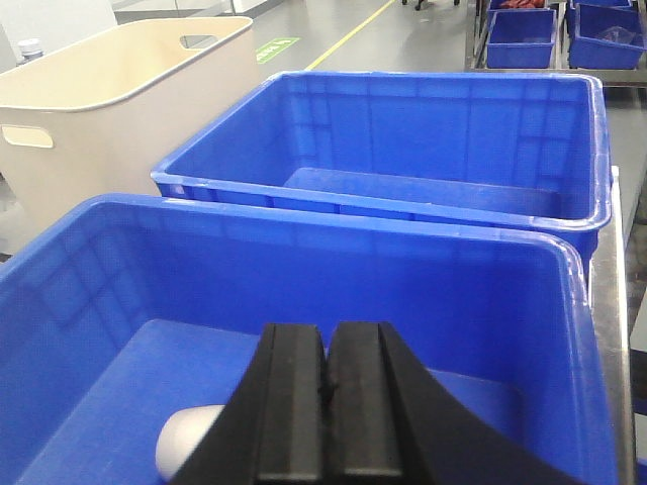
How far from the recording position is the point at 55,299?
1.410ft

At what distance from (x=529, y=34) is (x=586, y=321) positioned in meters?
3.00

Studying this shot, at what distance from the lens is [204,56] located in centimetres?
61.2

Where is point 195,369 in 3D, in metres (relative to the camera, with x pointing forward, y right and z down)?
(0.485, -0.122, 0.139)

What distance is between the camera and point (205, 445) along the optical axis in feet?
0.25

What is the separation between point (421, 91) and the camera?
0.65 metres

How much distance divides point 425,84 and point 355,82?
0.311 ft

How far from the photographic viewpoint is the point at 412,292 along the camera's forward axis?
404 millimetres

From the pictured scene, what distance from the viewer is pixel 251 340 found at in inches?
19.80

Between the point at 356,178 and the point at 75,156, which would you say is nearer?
the point at 75,156

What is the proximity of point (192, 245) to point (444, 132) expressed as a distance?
0.38 m

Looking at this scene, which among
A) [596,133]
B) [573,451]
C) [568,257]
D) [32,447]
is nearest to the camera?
[573,451]

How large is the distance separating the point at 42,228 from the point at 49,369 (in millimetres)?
289

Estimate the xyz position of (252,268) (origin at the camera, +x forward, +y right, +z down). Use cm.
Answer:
(44.9, -6.3, 3.8)

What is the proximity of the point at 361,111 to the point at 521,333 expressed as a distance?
0.41 m

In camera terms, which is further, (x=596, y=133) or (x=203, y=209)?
(x=596, y=133)

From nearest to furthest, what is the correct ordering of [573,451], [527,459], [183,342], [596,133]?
[527,459] < [573,451] < [596,133] < [183,342]

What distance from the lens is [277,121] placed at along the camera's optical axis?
0.71m

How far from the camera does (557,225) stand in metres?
0.36

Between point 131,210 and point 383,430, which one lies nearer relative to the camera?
point 383,430

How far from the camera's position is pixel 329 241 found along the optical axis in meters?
0.40

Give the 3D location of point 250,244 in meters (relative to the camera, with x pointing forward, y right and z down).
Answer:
(0.432, -0.062, 0.016)

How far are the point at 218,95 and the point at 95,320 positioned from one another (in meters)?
0.33
